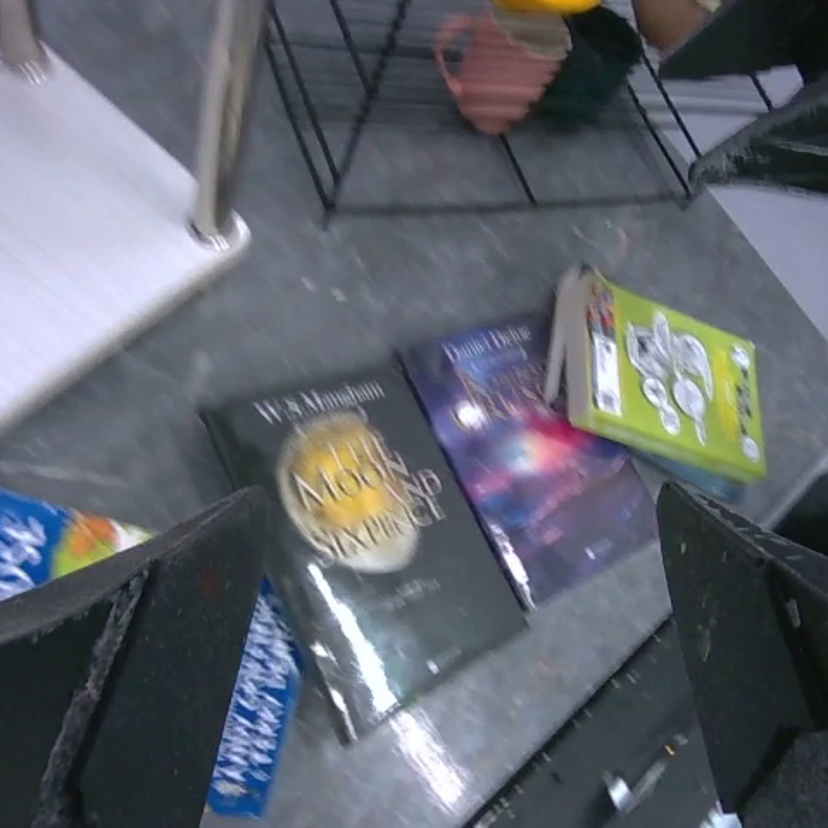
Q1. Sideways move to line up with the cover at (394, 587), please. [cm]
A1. Just about 4.5 cm left.

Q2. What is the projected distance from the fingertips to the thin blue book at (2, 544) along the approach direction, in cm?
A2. Approximately 9.1 cm.

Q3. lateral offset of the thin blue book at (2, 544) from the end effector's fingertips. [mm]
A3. Looks like 242 mm left.

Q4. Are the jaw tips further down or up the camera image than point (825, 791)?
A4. The jaw tips are further up in the camera image.

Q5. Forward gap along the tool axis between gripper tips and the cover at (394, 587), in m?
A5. 0.105 m along the approach axis.

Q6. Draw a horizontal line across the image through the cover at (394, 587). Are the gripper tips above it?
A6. Yes.

